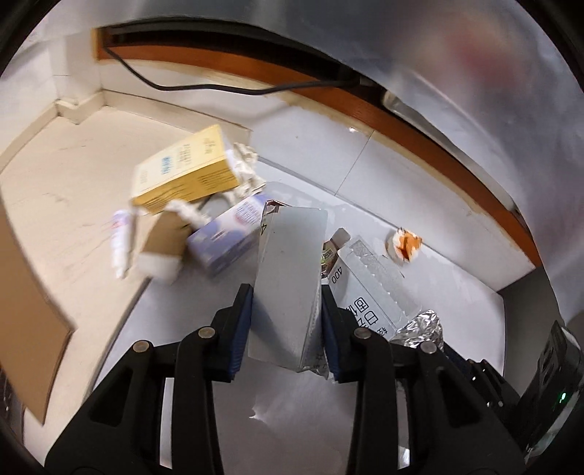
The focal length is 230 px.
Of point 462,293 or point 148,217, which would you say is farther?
point 462,293

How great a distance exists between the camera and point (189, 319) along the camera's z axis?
0.634ft

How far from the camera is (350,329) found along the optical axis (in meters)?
0.084

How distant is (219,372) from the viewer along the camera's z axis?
63 millimetres

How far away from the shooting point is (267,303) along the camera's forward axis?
0.110 meters

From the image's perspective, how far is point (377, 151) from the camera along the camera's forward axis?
271 millimetres

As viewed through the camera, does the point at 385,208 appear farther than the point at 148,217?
Yes

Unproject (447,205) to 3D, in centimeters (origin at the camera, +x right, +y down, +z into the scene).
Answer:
(24.0, -4.0, 27.6)

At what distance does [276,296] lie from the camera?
110mm

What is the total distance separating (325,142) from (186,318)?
279 millimetres

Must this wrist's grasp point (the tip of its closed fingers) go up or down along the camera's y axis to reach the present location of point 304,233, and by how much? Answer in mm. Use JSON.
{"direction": "up", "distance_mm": 34}

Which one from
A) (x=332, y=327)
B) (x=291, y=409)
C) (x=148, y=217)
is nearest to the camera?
(x=332, y=327)

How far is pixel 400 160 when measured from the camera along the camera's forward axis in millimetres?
265

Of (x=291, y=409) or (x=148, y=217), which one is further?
(x=148, y=217)

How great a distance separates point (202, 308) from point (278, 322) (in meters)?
0.132

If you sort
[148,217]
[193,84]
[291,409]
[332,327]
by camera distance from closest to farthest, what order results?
1. [332,327]
2. [291,409]
3. [148,217]
4. [193,84]

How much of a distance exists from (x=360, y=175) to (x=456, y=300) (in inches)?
10.80

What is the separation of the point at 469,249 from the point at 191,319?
0.445 meters

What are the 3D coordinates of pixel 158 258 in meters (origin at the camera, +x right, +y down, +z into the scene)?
(-0.122, 0.025, 0.183)

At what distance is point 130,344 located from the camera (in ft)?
0.523

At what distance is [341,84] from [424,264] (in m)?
0.294

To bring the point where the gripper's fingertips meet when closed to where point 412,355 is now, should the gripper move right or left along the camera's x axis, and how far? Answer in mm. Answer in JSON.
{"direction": "right", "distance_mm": 47}

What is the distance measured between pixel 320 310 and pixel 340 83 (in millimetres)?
246

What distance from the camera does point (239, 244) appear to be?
0.724ft

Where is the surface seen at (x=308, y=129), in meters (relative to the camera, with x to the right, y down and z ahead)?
(0.027, -0.142, 0.289)

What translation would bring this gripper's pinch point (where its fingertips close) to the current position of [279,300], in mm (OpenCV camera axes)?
(-5, 0, -22)

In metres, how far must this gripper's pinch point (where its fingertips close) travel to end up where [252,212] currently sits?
0.127
